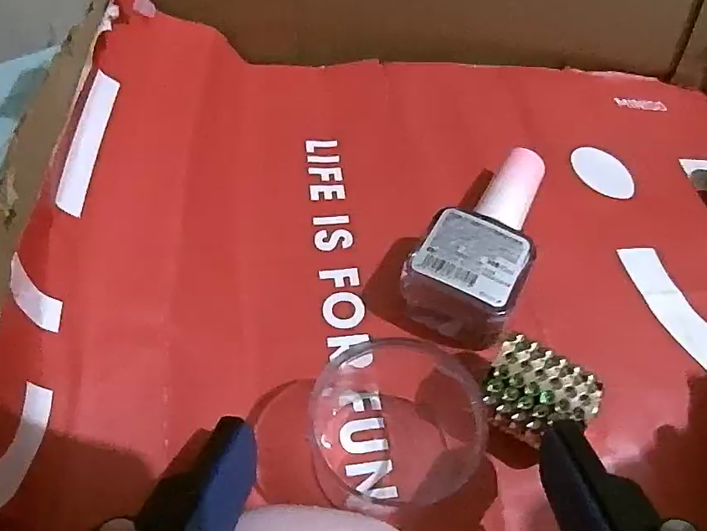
If the photo were rotated 180 degrees, which side would the nail polish bottle at x=462, y=279 end up on, left or right?
Answer:
left
To centre the nail polish bottle at x=462, y=279 by extending the frame, which side should I extend, left or right?
Answer:
right
